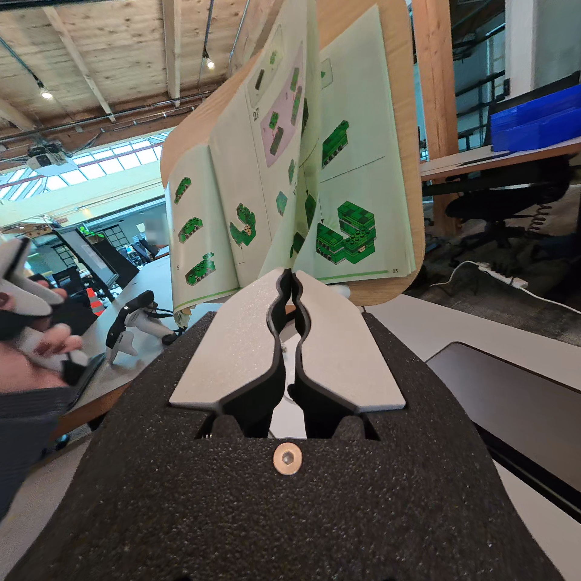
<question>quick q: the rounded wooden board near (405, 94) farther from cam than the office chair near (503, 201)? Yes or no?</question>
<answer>no</answer>
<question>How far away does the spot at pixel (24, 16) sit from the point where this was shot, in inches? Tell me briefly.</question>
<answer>Close to 101.4 inches.</answer>
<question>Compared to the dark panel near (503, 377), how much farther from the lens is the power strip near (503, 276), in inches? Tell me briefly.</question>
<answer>About 43.5 inches further away.</answer>
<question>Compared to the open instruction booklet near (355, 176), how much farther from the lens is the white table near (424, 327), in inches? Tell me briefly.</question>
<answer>7.5 inches behind.</answer>
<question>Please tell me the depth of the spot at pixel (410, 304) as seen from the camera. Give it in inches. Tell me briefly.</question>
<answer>17.4 inches, roughly.</answer>
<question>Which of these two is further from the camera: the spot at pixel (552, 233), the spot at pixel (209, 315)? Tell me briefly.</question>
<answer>The spot at pixel (552, 233) sits farther back.</answer>
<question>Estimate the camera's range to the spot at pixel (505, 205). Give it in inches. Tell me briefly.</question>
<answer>Around 60.6 inches.</answer>
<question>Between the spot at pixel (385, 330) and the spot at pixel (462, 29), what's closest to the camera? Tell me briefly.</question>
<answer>Going with the spot at pixel (385, 330).</answer>
